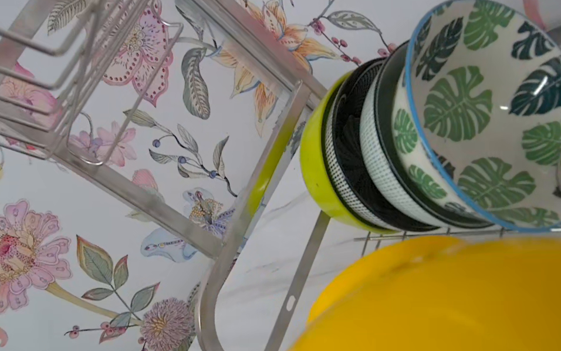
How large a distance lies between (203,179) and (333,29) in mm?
295

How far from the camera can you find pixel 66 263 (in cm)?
56.3

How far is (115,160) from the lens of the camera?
598 millimetres

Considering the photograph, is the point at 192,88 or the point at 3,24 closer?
the point at 3,24

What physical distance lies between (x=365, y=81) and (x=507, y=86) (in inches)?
3.33

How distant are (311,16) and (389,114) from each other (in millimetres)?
401

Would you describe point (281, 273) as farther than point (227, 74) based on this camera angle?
No

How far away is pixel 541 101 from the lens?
0.26 metres

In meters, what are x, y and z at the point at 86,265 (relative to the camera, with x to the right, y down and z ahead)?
(-0.304, 0.131, 0.576)

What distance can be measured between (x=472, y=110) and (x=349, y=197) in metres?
0.10

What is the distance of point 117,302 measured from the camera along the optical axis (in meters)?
0.60

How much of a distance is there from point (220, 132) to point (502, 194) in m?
0.50

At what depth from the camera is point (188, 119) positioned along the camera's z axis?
0.65 metres

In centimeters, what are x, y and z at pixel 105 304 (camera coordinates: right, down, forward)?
(-28.1, 19.5, 58.9)

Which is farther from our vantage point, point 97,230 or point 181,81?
point 181,81

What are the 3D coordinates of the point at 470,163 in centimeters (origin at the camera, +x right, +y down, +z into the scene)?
(11.7, -0.5, 26.2)

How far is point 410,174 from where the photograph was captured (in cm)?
22.6

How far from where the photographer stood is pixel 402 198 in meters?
0.23

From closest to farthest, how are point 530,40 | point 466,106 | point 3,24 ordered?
1. point 530,40
2. point 466,106
3. point 3,24

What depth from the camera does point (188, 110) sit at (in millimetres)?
653

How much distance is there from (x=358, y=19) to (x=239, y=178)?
0.30m

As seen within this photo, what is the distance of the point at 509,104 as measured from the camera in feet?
0.88

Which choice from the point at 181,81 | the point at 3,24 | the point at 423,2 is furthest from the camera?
the point at 181,81
